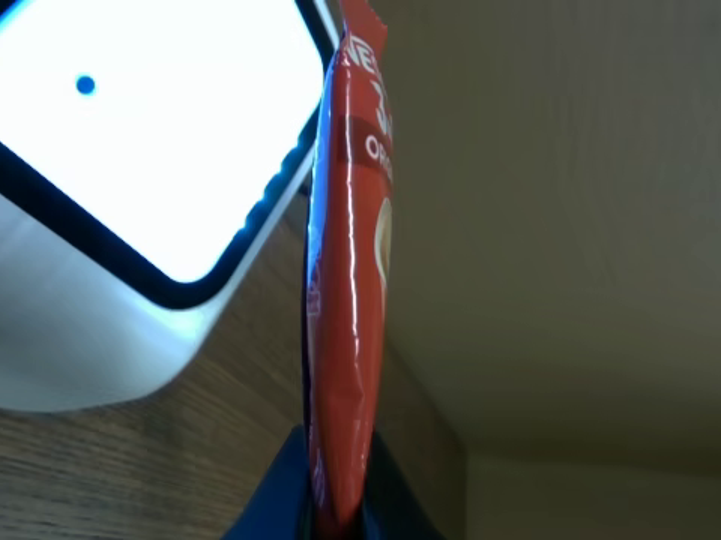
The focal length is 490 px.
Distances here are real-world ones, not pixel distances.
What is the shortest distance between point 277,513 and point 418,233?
0.840 feet

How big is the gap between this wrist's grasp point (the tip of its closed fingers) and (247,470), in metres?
0.166

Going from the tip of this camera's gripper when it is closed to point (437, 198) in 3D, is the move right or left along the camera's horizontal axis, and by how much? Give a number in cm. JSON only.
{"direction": "right", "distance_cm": 4.8}

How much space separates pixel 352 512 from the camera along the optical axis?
0.064m

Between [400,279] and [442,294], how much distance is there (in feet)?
0.115

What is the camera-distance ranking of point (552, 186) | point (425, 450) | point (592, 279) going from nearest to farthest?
point (552, 186) → point (592, 279) → point (425, 450)

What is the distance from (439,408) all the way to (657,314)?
1.032 ft

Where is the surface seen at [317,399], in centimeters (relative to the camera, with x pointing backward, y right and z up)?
(-6.9, -0.6, -1.8)

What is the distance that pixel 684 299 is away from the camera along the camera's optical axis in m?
0.334

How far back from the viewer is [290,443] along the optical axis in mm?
82

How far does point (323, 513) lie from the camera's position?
0.066m

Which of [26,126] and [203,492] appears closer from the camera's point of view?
[26,126]

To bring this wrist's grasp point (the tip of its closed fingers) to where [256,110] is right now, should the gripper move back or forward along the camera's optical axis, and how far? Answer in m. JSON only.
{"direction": "forward", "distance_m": 0.027}

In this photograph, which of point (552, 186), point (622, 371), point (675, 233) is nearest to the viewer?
point (552, 186)

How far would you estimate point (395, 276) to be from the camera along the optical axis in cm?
35.6

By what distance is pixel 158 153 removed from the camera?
0.319 feet

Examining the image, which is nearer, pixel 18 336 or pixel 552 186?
pixel 18 336

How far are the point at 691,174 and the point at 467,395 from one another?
1.198 ft

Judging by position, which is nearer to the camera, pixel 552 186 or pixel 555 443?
pixel 552 186

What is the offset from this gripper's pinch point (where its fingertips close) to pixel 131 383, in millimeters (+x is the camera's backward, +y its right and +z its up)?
(-12, -46, 9)

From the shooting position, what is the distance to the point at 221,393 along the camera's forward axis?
0.732 ft

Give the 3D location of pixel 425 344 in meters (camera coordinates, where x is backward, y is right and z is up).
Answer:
(-0.452, 0.059, -0.068)

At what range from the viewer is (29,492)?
5.38 inches

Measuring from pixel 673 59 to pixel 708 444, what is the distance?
1.778 ft

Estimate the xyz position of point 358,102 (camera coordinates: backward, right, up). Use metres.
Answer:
(-0.077, 0.000, 0.026)

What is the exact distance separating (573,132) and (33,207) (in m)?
0.217

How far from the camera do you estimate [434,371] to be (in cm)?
50.5
